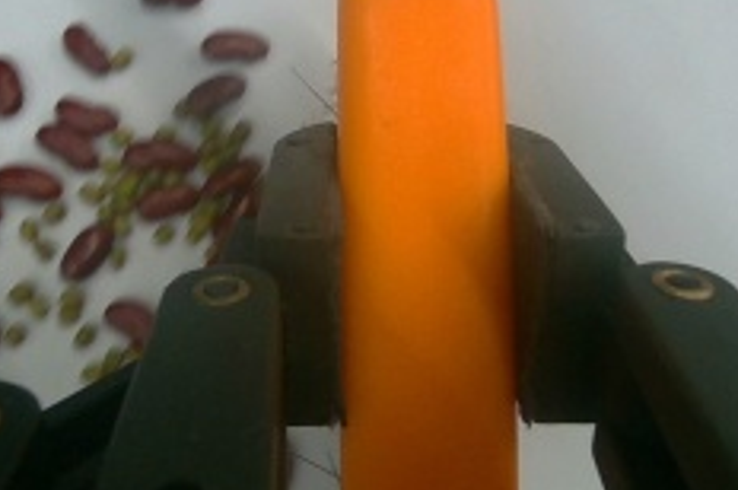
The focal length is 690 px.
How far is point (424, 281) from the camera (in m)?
0.081
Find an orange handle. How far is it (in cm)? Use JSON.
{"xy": [427, 332], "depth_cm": 8.1}
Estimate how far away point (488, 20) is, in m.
0.084
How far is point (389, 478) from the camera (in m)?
0.080
